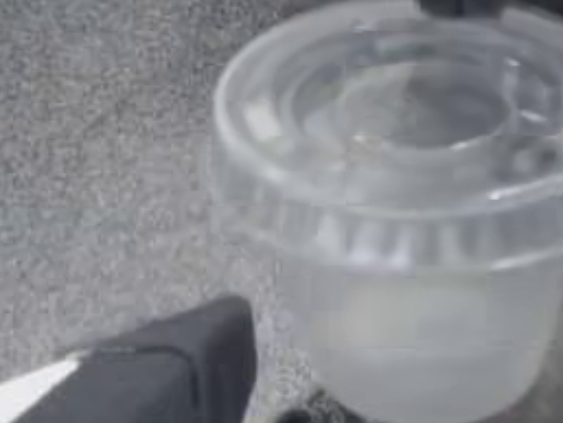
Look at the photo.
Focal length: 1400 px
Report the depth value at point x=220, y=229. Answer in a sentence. Its depth is about 18.6 cm.
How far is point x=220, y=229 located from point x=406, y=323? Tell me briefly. Approximately 5.2 cm.
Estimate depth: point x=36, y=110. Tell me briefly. 20.4 cm from the camera.
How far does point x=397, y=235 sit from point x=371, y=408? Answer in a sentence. The distance is about 4.1 cm.
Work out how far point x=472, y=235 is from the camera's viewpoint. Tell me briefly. Approximately 12.7 cm.
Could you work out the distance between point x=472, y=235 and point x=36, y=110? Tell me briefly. Around 9.4 cm, point to point.
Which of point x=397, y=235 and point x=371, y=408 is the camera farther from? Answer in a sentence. Point x=371, y=408, it's more distant.
